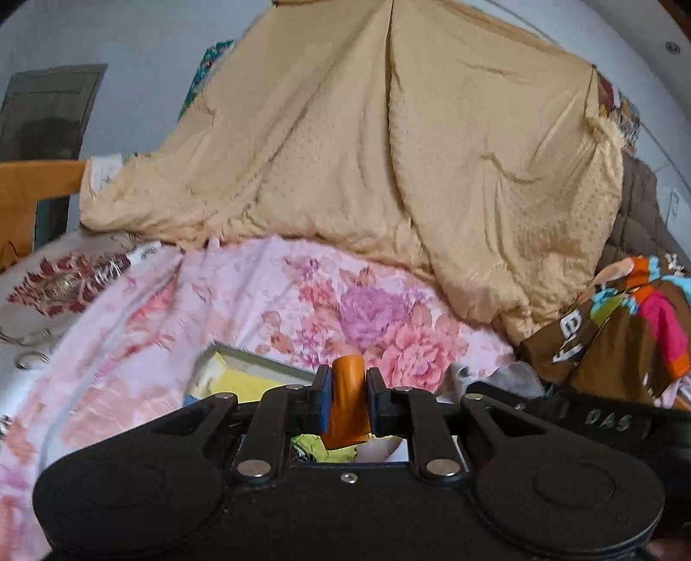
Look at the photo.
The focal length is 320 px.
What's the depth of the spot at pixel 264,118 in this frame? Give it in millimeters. about 713 millimeters
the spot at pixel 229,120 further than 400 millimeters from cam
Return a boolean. true
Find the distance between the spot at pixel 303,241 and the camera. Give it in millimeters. about 570 millimeters
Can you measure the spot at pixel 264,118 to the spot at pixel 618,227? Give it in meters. about 0.91 meters
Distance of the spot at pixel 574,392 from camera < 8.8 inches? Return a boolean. false
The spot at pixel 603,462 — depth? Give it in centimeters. about 5 centimeters
